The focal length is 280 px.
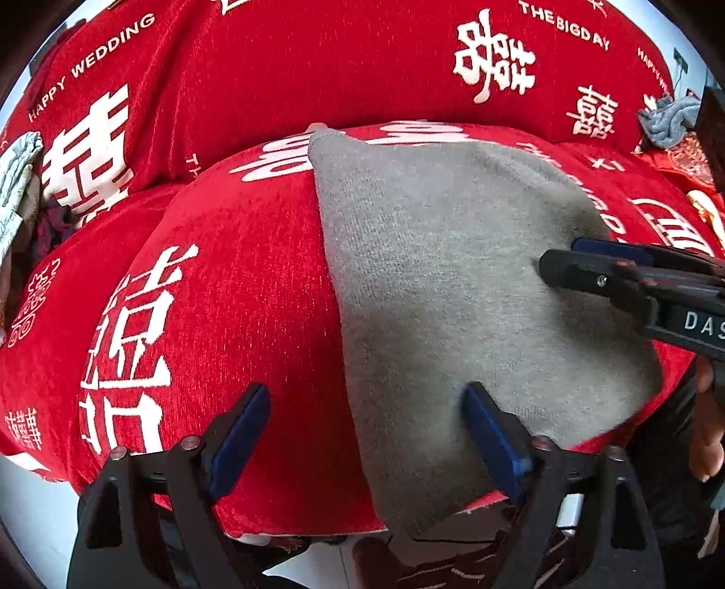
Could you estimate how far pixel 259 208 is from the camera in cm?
24.6

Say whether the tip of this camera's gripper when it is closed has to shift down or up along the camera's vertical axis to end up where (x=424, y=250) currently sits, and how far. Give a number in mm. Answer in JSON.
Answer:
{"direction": "up", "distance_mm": 62}

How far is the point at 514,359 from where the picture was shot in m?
0.104

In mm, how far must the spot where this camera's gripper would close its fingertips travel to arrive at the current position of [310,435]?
47

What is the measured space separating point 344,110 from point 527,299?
0.449m

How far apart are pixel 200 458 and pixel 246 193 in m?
0.285

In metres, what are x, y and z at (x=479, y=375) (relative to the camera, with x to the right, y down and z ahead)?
(0.045, 0.026, 0.101)

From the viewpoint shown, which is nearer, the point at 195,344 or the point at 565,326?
the point at 565,326

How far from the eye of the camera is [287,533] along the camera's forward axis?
0.155 m

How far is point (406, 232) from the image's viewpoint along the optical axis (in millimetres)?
132

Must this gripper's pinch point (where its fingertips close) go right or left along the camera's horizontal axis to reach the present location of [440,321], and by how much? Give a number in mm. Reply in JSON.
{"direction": "right", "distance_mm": 30}

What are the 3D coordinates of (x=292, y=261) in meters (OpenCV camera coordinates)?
(-0.053, -0.035, 0.195)

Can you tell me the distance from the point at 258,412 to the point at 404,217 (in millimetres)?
114

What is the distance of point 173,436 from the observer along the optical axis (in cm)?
14.3

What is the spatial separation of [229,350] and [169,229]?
0.215m

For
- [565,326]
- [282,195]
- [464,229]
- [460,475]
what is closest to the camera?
[460,475]

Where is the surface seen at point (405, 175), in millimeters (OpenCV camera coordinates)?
(27, -89, 169)

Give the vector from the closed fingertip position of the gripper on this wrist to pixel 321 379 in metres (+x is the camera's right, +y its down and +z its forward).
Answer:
(-0.024, 0.005, 0.022)

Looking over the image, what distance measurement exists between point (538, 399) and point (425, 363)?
53 millimetres

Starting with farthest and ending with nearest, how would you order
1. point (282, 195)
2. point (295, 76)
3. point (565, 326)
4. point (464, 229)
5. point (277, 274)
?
point (295, 76) → point (282, 195) → point (277, 274) → point (464, 229) → point (565, 326)

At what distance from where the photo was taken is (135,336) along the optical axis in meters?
0.175

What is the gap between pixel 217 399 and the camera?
150 millimetres

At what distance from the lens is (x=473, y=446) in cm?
9.1

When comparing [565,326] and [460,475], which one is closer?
[460,475]

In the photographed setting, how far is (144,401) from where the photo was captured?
0.495 ft

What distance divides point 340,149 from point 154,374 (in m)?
0.221

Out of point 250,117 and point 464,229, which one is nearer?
point 464,229
